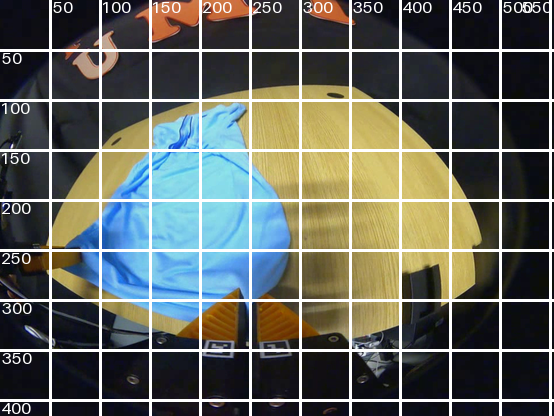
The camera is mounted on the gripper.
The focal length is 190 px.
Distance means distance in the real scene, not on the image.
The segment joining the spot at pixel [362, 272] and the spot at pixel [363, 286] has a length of 0.6 inches.
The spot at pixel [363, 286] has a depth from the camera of 6.6 inches.
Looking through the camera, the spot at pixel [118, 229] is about 8.7 inches away.
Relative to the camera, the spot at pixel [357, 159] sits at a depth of 10.8 inches.
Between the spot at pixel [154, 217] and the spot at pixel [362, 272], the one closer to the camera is the spot at pixel [362, 272].
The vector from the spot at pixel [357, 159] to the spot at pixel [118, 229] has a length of 16.4 inches.
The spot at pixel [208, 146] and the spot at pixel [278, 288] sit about 11.3 inches from each other.
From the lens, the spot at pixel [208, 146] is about 12.1 inches away.
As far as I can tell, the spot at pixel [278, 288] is 6.9 inches from the camera.
